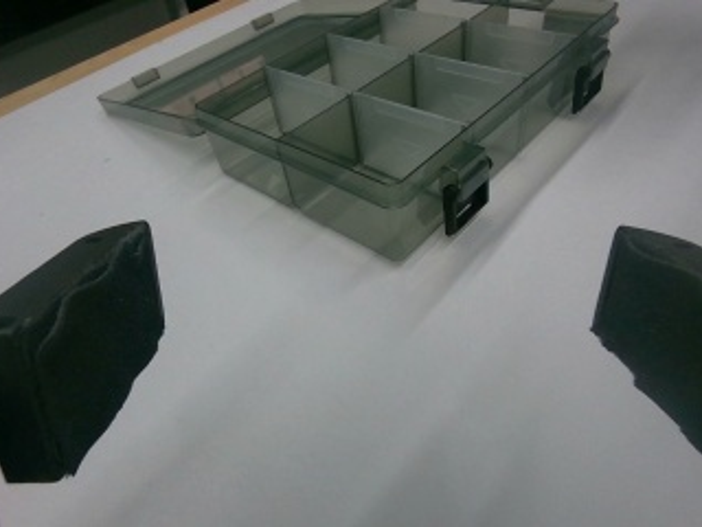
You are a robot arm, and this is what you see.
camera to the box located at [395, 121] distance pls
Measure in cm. Roughly 21.4 cm.
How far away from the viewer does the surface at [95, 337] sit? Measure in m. Roughly 0.074 m.
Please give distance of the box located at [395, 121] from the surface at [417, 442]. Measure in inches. Roughly 5.4 in.
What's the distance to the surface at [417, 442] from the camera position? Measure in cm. Roughly 14.7 cm.
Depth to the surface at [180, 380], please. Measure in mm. Roughly 173 mm.
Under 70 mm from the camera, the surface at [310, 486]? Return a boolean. False
